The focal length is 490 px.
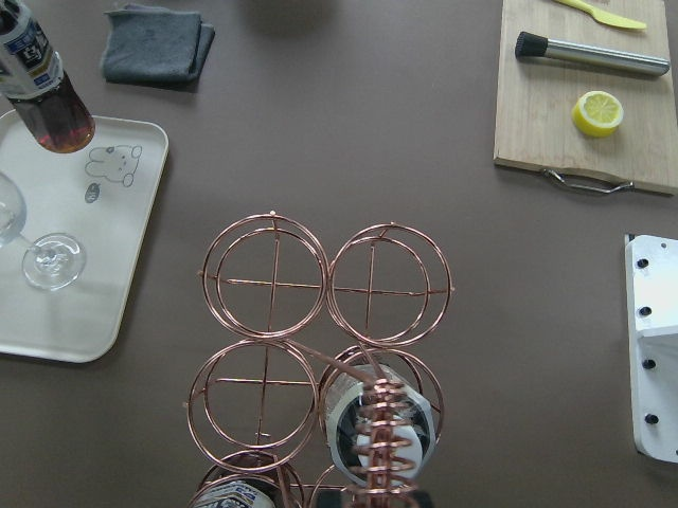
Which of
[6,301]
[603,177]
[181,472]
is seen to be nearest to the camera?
[181,472]

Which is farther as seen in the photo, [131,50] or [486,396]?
[131,50]

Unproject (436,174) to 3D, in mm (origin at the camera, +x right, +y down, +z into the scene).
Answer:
(122, -104, 618)

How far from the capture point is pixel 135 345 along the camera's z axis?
0.55 meters

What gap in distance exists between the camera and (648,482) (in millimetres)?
498

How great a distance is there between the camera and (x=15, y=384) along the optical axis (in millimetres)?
533

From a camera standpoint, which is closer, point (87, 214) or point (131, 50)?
point (87, 214)

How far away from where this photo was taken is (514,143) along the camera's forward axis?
0.62 metres

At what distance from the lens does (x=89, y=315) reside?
0.55m

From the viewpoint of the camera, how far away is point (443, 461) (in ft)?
1.65

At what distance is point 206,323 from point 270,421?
0.13 metres

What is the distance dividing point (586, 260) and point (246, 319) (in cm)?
40.5

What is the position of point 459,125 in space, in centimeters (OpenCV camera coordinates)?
(15.6, -17.1, 64.1)

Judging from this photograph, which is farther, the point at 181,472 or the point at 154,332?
the point at 154,332

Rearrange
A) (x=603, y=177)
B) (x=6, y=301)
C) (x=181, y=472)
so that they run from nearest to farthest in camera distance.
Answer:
(x=181, y=472)
(x=6, y=301)
(x=603, y=177)

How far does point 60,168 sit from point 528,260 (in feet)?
1.90

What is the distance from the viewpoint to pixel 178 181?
2.013 feet

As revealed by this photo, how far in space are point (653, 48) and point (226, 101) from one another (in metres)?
0.58

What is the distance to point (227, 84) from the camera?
0.66 metres

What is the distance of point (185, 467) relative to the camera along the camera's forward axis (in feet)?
1.65

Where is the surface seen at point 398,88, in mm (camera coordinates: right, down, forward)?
(79, -226, 659)

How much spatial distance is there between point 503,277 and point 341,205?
0.687 ft

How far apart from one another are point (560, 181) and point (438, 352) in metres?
0.26
